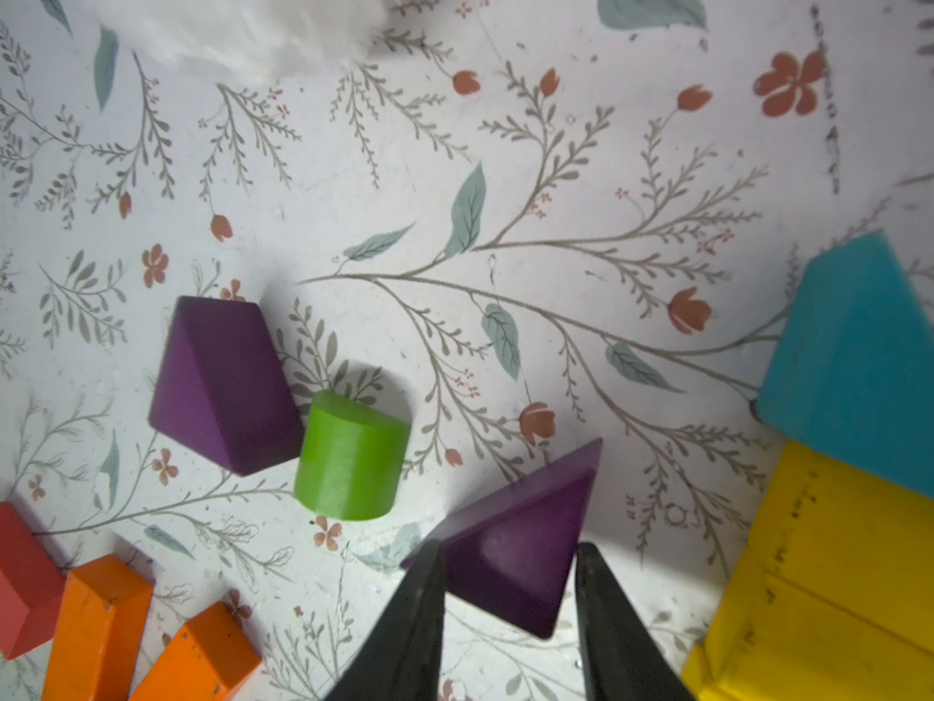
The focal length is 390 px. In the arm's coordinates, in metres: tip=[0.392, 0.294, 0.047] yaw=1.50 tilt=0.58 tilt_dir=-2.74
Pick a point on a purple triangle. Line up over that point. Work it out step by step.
Purple triangle: at (519, 545)
Going straight down, the gripper lands at: (515, 563)
Gap right in the picture ≈ 0.001 m
Gap up in the picture ≈ 0.004 m
Picture right, in the arm's axes = (cos(yaw), sin(yaw)) = (cos(1.50), sin(1.50)) = (0.071, 0.997)
Picture up, in the arm's axes = (-sin(yaw), cos(yaw)) = (-0.997, 0.071)
Move = gap right × picture right + gap up × picture up = 0.001 × (0.071, 0.997) + 0.004 × (-0.997, 0.071) = (-0.004, 0.001) m
New position = tip + move = (0.392, 0.294) + (-0.004, 0.001) = (0.388, 0.295) m
Distance to move = √((-0.004)² + 0.001²) = 0.004 m
Lined up before the move (within 0.02 m)? 0.004 < 0.02, so yes
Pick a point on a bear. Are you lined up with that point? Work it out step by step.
Bear: at (247, 29)
Going straight down, the gripper lands at: (515, 563)
Gap right in the picture ≈ -0.055 m
Gap up in the picture ≈ 0.117 m
Picture right, in the arm's axes = (cos(yaw), sin(yaw)) = (cos(1.50), sin(1.50)) = (0.071, 0.997)
Picture up, in the arm's axes = (-sin(yaw), cos(yaw)) = (-0.997, 0.071)
Move = gap right × picture right + gap up × picture up = -0.055 × (0.071, 0.997) + 0.117 × (-0.997, 0.071) = (-0.121, -0.047) m
New position = tip + move = (0.392, 0.294) + (-0.121, -0.047) = (0.271, 0.247) m
Distance to move = √((-0.121)² + (-0.047)²) = 0.130 m
Lined up (within 0.02 m)? 0.130 ≥ 0.02, so no
